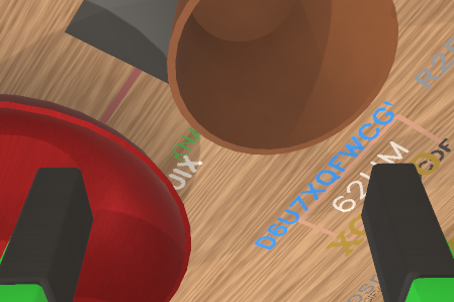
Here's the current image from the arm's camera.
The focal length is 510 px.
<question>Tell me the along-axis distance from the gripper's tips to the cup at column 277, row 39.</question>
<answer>0.144 m</answer>
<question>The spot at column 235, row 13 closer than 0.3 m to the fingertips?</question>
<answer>Yes</answer>
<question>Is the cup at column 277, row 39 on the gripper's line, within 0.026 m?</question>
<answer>No</answer>
